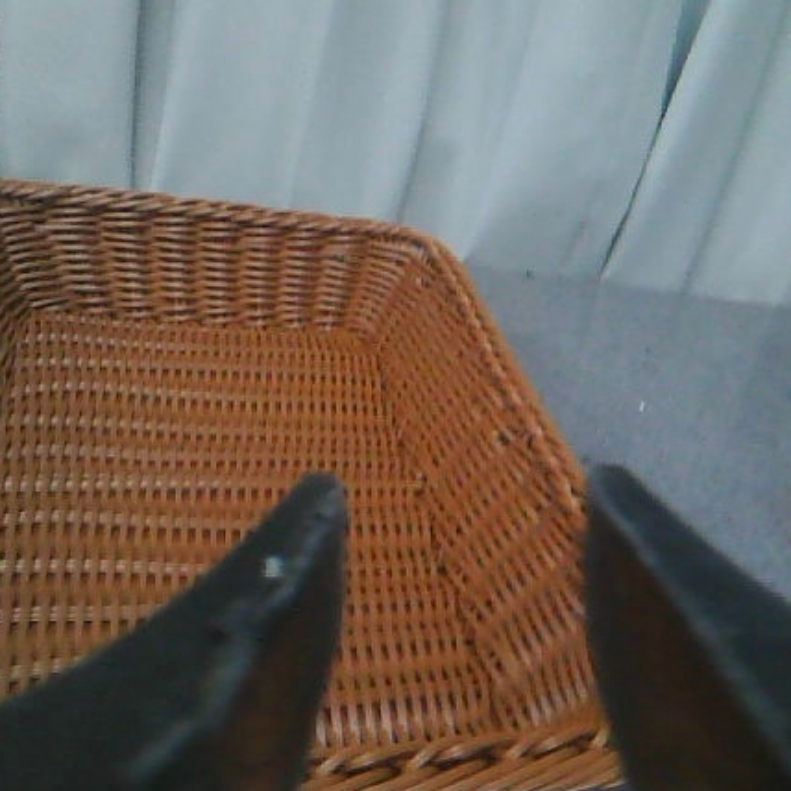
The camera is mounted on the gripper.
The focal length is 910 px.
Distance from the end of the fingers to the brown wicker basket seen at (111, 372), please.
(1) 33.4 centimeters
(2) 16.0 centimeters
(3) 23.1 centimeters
1
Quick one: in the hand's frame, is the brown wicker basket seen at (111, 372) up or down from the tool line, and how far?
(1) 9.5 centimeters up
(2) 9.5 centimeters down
2
